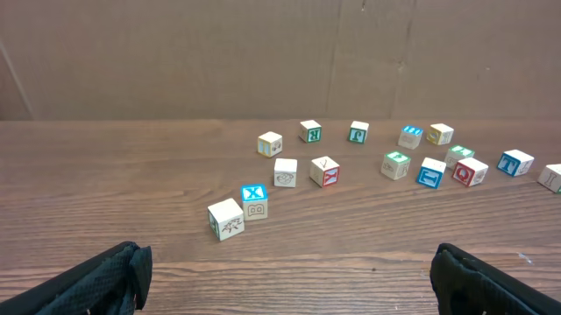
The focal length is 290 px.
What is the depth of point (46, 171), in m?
0.425
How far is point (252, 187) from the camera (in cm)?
35.2
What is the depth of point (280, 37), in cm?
54.4
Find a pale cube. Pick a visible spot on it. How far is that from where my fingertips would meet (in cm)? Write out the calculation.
Where the fingertips would meet: at (278, 259), depth ≈ 9.5 cm
Pale cube: at (324, 169), depth ≈ 39.7 cm
Forward = object depth - fingertip depth = 39.7 - 9.5 = 30.2 cm
Right of the fingertips ≈ 6.1 cm
Down from the fingertips ≈ -1.9 cm
Straight-line distance = √(forward² + right² + down²) = √(30.2² + 6.1² + (-1.9)²) = 30.9 cm
